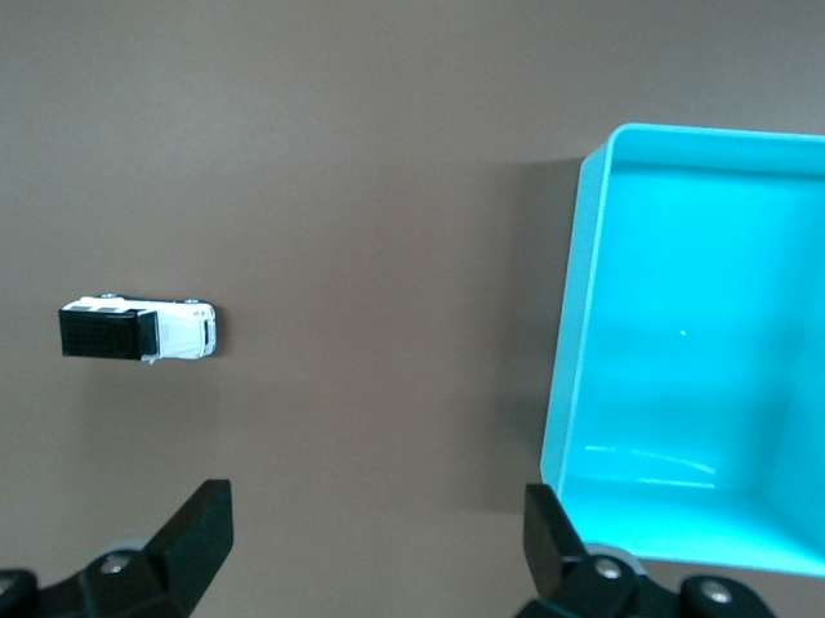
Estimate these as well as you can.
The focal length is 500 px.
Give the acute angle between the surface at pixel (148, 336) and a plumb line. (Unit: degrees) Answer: 34
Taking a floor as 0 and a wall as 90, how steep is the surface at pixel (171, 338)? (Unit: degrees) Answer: 13
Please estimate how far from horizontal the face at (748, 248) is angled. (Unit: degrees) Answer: 1
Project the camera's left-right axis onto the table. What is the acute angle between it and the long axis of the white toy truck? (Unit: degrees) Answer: 4
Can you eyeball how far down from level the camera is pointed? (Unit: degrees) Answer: 78
